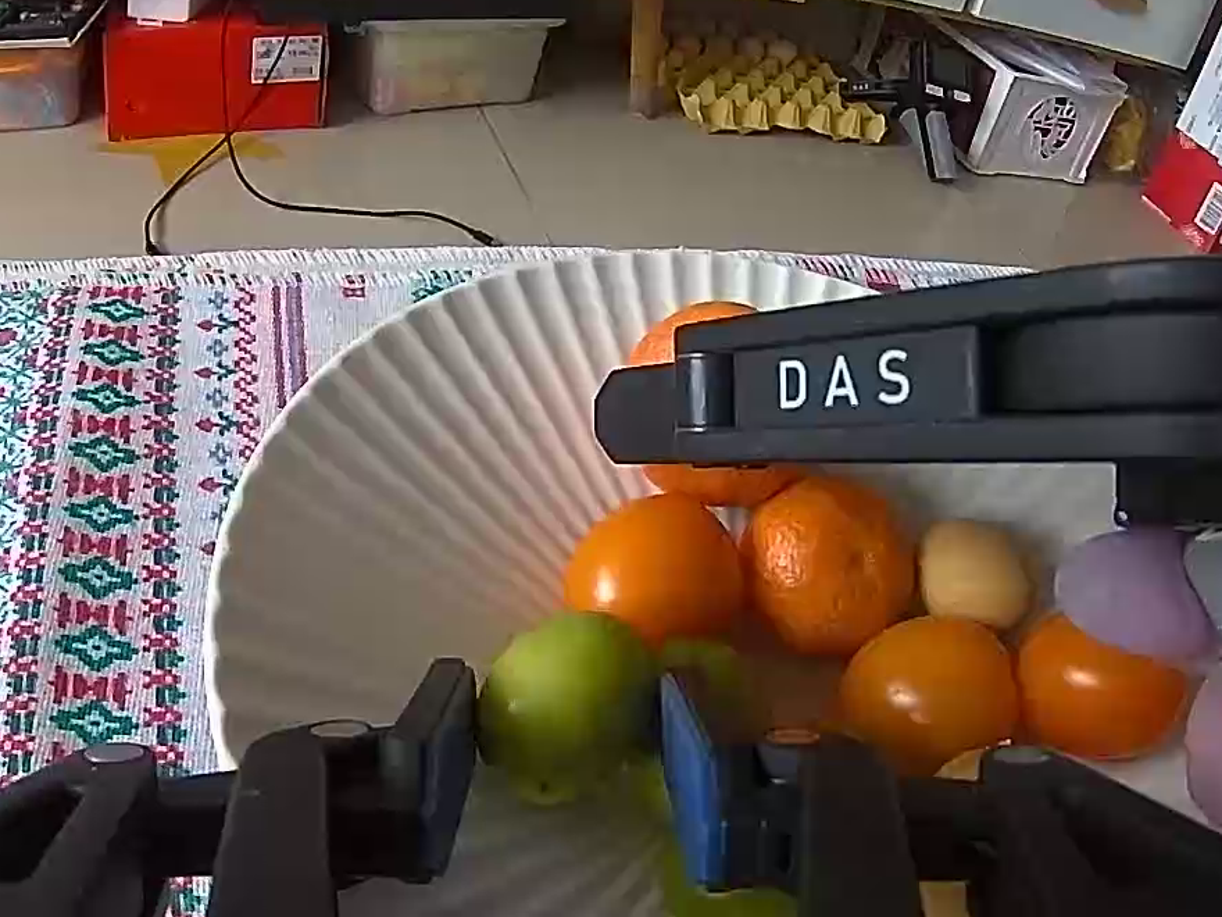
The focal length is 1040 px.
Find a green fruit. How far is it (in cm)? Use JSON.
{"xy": [570, 692], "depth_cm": 14.4}
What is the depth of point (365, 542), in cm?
18.1
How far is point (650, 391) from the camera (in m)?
0.146
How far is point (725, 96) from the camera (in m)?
1.162
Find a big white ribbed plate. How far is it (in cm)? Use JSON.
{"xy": [407, 517], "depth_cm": 19.0}
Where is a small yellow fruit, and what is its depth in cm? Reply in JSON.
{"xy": [971, 562], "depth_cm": 19.7}
